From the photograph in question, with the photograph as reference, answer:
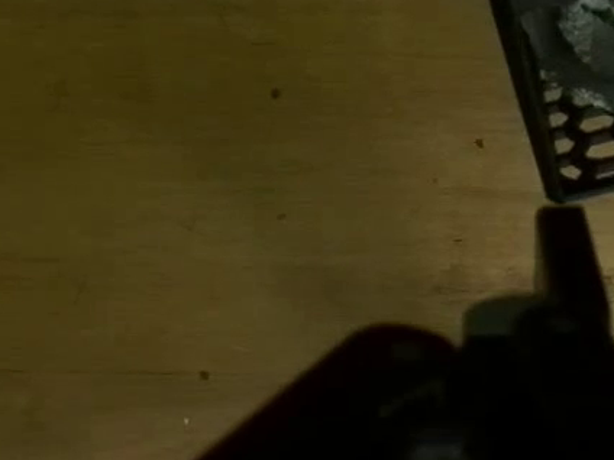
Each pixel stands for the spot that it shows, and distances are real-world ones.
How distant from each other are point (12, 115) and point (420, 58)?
0.182 meters

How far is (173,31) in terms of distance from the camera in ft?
1.500

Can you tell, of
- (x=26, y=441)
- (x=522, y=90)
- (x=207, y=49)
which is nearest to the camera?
(x=522, y=90)

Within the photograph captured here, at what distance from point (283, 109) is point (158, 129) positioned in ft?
0.187

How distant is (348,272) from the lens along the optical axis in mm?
523

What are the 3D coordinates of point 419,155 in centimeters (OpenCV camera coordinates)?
(5.1, -3.4, 48.0)

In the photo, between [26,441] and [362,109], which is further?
[26,441]

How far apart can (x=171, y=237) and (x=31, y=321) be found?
3.58 inches

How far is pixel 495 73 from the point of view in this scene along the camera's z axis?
1.481 feet

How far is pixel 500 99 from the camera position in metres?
0.459

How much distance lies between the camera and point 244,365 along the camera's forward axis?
564mm

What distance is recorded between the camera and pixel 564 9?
34.1cm

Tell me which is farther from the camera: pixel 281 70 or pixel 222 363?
pixel 222 363

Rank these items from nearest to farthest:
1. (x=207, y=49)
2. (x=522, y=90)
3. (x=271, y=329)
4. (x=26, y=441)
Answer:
(x=522, y=90), (x=207, y=49), (x=271, y=329), (x=26, y=441)

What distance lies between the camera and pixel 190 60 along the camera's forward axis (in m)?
0.464

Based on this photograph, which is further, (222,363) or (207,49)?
(222,363)

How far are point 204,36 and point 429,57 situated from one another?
96mm

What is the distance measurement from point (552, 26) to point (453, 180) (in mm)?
141

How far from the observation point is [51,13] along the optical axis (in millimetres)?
458

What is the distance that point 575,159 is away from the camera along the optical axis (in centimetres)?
33.9

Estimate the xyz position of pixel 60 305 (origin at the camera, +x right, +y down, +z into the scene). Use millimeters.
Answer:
(-119, 36, 551)

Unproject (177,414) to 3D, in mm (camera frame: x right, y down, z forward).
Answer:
(-66, 96, 588)

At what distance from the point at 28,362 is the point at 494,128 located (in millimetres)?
271
